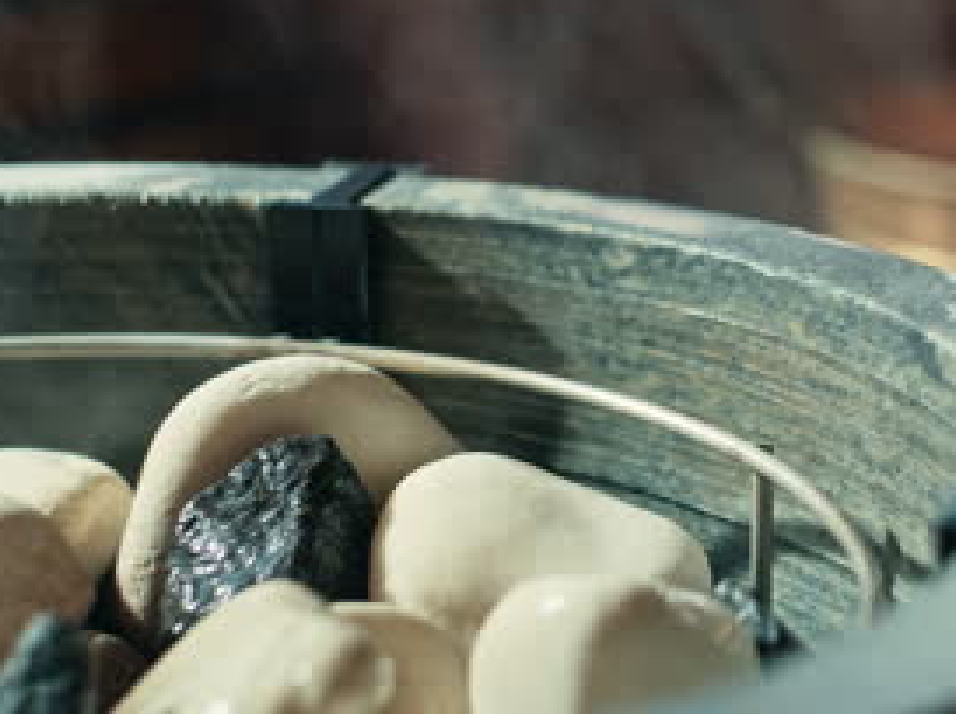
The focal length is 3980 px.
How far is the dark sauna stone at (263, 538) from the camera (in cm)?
100.3
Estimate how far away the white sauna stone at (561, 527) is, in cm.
100.2
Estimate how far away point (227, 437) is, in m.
1.03
